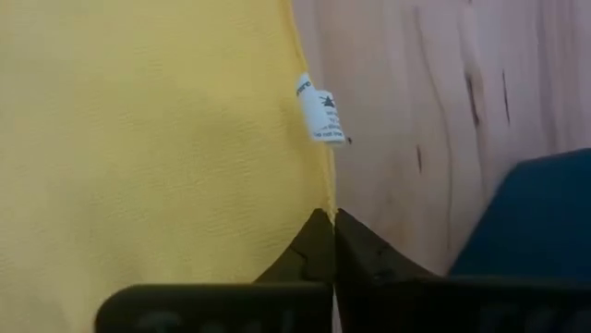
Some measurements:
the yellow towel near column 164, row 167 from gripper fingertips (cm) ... 7
